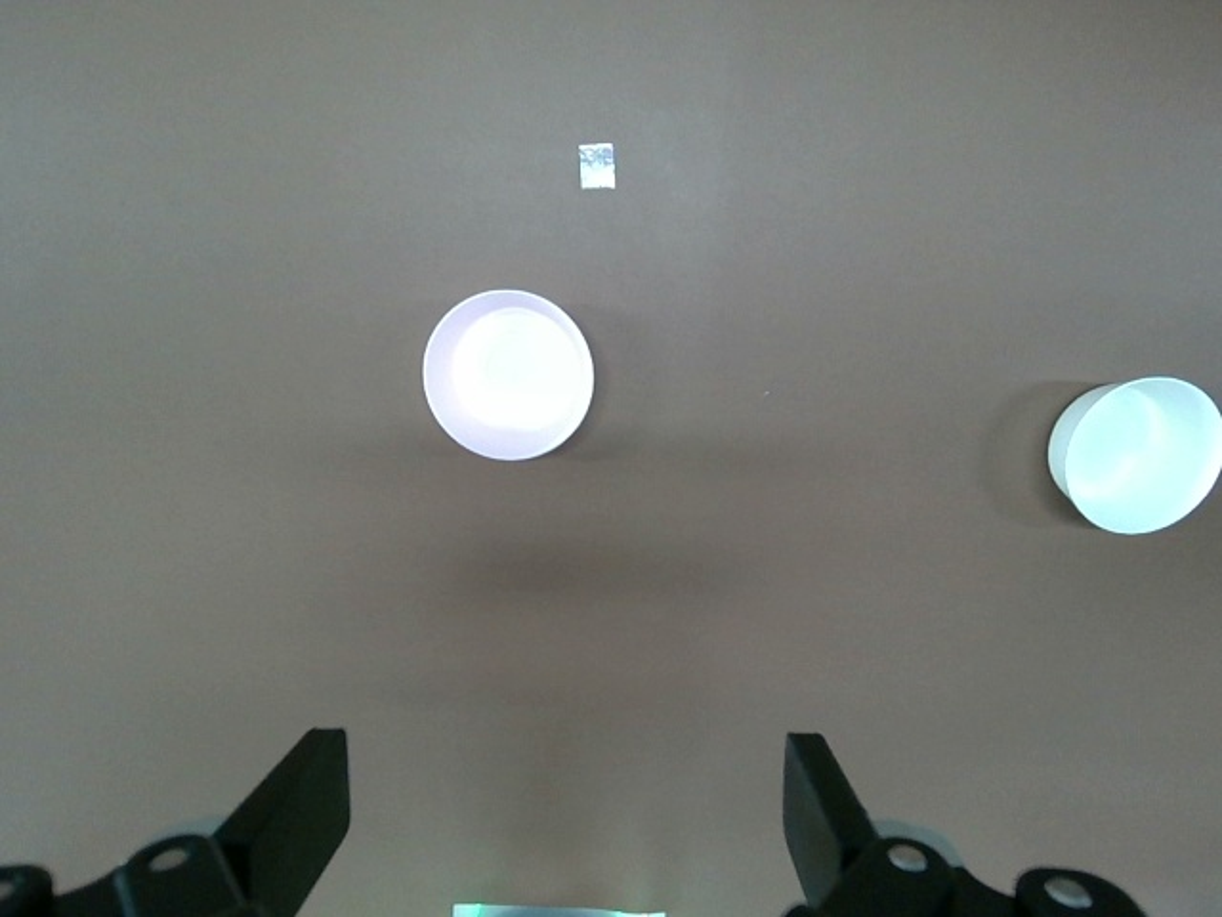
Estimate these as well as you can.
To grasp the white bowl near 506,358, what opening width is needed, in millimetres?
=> 120 millimetres
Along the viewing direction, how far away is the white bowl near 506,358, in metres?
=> 0.555 metres
